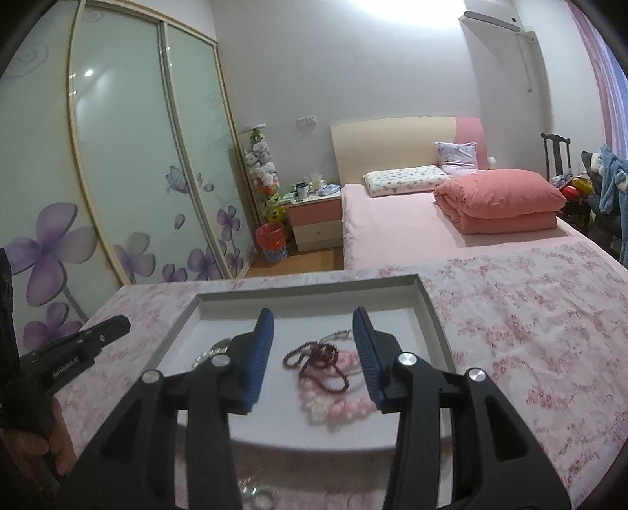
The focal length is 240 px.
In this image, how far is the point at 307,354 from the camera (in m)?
0.248

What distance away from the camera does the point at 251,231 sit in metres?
2.231

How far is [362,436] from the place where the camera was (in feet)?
0.502

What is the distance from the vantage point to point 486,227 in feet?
3.010

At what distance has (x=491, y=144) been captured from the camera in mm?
1699

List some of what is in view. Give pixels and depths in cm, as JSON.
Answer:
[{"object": "tangled beads", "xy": [326, 377], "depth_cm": 21.3}, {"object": "tray", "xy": [428, 310], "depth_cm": 23.9}]

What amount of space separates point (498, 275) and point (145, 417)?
1.323 feet

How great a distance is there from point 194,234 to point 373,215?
3.704 ft

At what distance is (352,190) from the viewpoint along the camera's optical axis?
1.907 m

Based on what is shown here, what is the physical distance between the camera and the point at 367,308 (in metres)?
0.291

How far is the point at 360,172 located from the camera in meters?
1.996

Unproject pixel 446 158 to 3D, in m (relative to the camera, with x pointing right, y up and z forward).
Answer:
(1.142, 0.835, 1.721)

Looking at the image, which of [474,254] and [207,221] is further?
[207,221]

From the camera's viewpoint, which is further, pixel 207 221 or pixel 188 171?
pixel 207 221

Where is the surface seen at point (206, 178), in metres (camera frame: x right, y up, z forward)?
(-0.766, 0.558, 1.549)

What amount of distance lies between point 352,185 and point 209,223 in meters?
1.231

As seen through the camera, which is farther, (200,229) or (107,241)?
(200,229)

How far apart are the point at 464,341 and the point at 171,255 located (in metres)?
1.375
